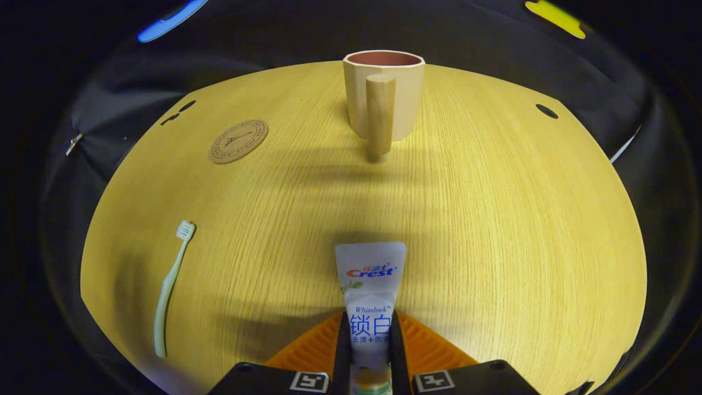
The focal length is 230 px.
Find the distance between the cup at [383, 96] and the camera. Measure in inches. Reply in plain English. The distance between the lens and the cup at [383, 96] is 5.9 in.
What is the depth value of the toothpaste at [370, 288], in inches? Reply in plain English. The camera's distance to the toothpaste at [370, 288] comes out to 4.9 in.
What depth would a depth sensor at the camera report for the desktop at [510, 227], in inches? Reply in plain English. From where the picture was taken, the desktop at [510, 227] is about 6.5 in away.
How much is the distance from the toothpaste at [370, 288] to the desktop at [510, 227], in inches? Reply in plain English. The vector from the toothpaste at [370, 288] to the desktop at [510, 227] has a length of 5.8 in.
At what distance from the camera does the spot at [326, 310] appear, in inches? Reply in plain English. The spot at [326, 310] has a depth from the camera of 5.7 in.
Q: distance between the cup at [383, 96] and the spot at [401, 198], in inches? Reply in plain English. The distance separating the cup at [383, 96] and the spot at [401, 198] is roughly 4.0 in.
